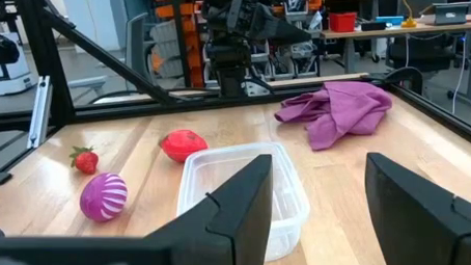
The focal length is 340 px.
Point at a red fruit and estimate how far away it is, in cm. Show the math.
Location: (182, 143)
Edge pixels: (166, 153), (197, 135)
Apparent size = sqrt((197 - 166)^2 + (153 - 135)^2) = 36 px
Real size ≈ 5.3 cm
Depth = focal length * real size / apparent size = 340 * 5.3 / 36 = 50.1 cm
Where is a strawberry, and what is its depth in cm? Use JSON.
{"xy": [84, 158], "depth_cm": 49.9}
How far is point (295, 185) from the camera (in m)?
0.347
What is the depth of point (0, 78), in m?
3.963
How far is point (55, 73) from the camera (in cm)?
67.0
